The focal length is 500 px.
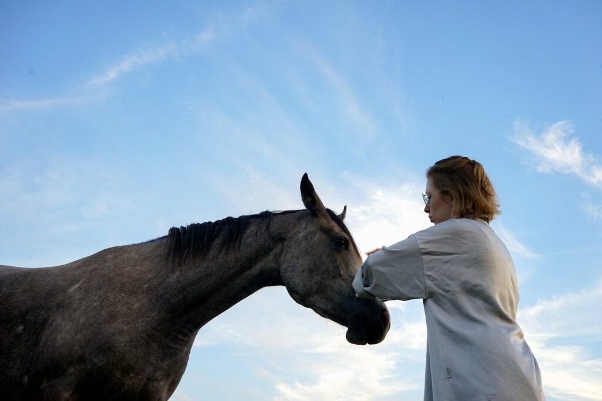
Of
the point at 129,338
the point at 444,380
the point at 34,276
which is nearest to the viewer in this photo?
the point at 444,380

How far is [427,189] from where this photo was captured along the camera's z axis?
341cm

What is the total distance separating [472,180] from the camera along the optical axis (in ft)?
10.5

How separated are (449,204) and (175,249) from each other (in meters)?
3.11

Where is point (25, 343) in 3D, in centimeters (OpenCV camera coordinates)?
(-265, 138, 479)

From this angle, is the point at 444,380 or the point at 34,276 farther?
the point at 34,276

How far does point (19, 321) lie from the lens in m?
4.92

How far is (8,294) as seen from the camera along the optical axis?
17.0 ft

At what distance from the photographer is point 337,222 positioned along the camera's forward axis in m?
5.32

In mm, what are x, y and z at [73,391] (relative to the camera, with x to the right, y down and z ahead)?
(-1985, 1662, 4340)

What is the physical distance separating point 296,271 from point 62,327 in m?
2.24

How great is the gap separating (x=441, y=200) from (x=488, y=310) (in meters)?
0.82

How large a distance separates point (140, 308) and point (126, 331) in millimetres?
277

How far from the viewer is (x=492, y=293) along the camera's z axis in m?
2.79

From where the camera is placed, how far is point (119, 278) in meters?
4.94

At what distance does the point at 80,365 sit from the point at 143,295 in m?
0.81

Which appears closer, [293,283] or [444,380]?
[444,380]

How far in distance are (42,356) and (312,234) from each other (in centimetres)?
275

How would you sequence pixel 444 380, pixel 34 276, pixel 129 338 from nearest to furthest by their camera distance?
pixel 444 380 → pixel 129 338 → pixel 34 276

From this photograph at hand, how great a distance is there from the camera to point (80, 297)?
478cm

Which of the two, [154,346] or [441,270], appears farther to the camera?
[154,346]

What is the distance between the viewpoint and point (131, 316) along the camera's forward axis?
4637mm

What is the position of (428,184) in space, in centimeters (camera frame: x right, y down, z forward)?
(87, -11, 340)
